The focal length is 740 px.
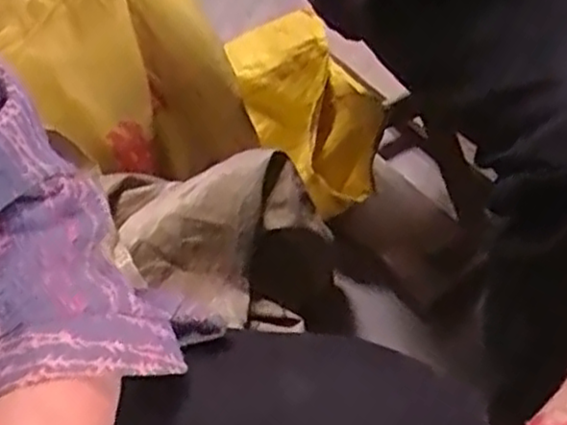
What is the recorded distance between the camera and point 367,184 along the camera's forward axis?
0.90m

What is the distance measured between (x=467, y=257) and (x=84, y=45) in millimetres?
566

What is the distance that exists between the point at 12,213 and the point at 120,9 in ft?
1.40

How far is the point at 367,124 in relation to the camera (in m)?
0.85

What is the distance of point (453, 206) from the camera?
0.98 m

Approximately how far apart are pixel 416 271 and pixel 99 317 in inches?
33.81

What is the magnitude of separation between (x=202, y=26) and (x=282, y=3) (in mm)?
510

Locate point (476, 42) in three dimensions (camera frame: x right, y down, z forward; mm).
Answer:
(111, -98, 426)

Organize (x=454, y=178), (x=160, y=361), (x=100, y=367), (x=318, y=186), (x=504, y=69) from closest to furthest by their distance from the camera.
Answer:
(x=100, y=367), (x=160, y=361), (x=504, y=69), (x=318, y=186), (x=454, y=178)

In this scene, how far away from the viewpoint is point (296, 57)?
938mm

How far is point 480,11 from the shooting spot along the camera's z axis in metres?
0.39

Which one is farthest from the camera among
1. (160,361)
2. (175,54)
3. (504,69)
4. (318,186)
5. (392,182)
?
(392,182)

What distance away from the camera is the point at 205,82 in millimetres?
715

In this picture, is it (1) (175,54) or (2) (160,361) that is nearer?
(2) (160,361)

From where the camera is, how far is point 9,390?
23.1 centimetres

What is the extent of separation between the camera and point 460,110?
0.54 m

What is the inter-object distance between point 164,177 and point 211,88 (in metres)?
0.11

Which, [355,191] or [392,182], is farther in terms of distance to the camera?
[392,182]

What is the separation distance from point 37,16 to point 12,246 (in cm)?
48.9

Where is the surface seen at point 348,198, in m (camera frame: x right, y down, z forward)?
(0.079, -0.018, 0.899)

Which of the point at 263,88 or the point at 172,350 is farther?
the point at 263,88

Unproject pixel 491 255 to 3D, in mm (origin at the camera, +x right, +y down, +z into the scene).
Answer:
(215, 45, 764)

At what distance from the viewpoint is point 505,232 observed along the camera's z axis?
0.71 m
